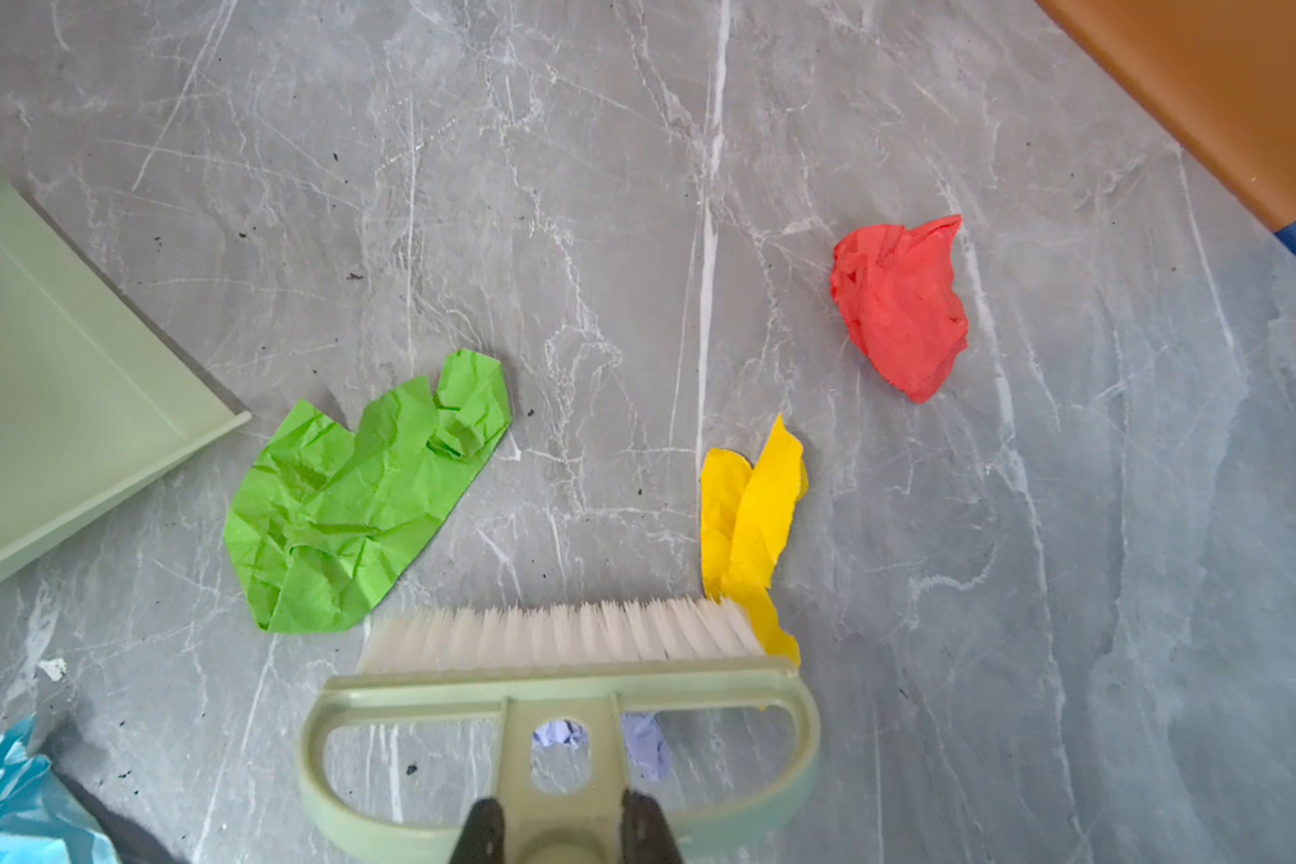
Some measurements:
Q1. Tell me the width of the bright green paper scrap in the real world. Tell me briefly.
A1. Around 61 millimetres across.

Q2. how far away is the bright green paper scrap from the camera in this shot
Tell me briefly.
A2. Somewhere near 212 millimetres.

